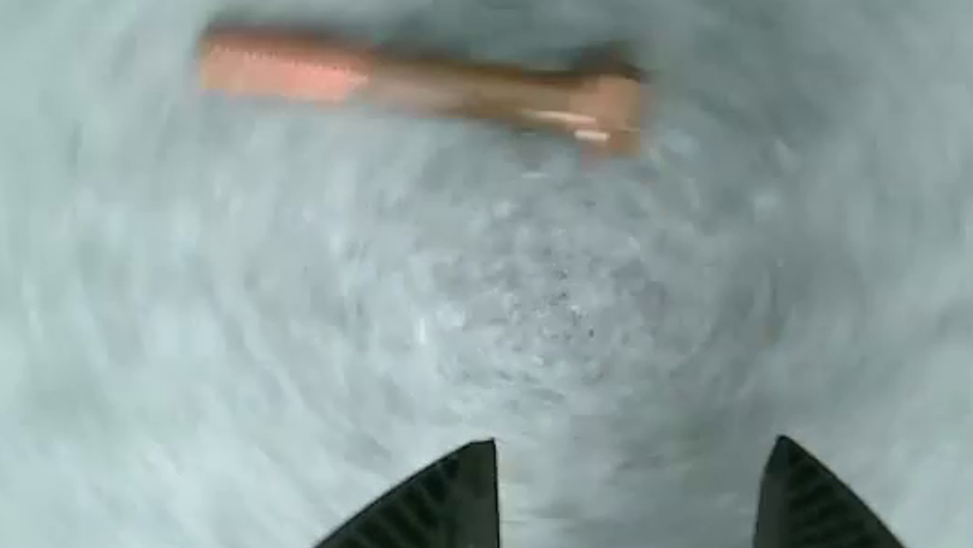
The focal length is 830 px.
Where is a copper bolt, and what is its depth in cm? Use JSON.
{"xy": [594, 108], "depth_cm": 15.1}
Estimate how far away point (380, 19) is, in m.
0.14
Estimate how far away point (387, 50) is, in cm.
14.4
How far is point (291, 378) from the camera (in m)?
0.18
